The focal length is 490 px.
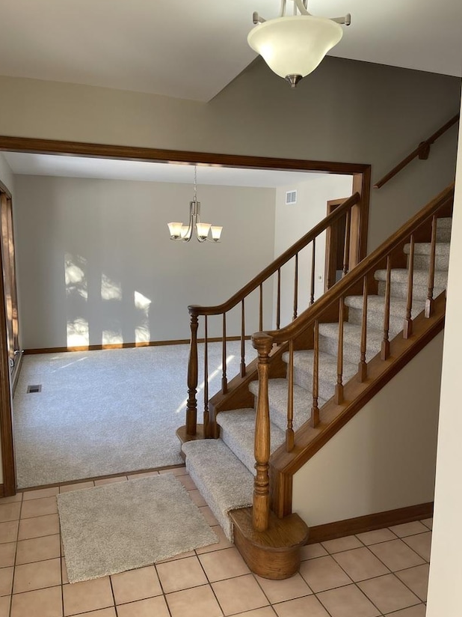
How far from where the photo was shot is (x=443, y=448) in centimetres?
133

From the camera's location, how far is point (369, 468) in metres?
2.68

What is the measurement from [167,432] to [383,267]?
2158 millimetres

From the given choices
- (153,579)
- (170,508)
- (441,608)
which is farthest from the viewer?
(170,508)

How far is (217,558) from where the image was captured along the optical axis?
2.48 metres

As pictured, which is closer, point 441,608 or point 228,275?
point 441,608

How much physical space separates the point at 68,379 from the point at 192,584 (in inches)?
153

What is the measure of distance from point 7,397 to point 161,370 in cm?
315

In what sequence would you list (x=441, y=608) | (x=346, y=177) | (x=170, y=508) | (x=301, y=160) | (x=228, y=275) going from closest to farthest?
(x=441, y=608) → (x=170, y=508) → (x=301, y=160) → (x=346, y=177) → (x=228, y=275)

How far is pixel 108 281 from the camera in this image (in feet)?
23.7

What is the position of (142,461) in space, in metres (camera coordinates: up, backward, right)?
(-1.09, -3.53, -0.63)

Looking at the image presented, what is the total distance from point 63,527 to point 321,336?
208 centimetres

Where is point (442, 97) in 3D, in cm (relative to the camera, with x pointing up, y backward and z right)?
(161, -380, 162)

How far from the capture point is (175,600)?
2.19 m

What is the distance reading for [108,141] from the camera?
301 centimetres

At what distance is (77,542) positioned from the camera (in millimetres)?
2584

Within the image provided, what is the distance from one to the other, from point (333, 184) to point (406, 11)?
14.0 ft

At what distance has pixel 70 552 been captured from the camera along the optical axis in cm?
250

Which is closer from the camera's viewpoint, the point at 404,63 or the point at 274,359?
the point at 404,63

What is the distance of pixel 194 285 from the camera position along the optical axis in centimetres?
770

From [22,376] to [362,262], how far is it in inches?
184

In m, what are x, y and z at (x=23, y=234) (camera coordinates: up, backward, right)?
(1.01, -6.76, -2.84)
